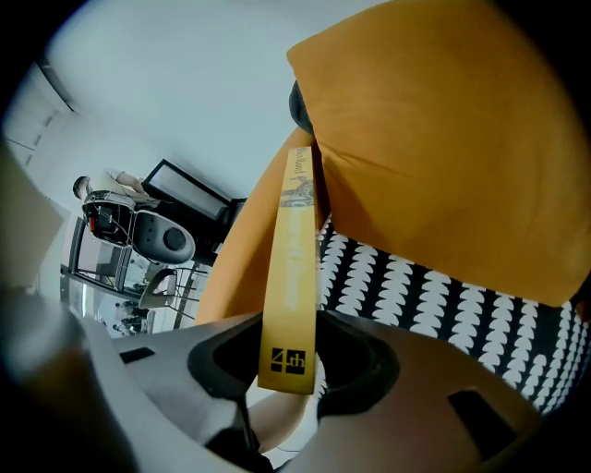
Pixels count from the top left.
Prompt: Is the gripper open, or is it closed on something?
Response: The gripper is closed on an item held between its fingers.

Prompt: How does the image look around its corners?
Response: Dark, with heavy vignetting

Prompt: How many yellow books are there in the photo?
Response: One yellow book

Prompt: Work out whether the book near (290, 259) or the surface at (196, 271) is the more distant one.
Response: The surface at (196, 271)

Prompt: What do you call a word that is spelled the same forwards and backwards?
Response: It is called a palindrome.

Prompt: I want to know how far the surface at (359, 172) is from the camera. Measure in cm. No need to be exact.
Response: 18 cm

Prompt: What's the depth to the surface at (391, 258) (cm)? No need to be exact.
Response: 23 cm

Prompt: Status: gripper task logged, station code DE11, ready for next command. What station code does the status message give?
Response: The station code is DE11.

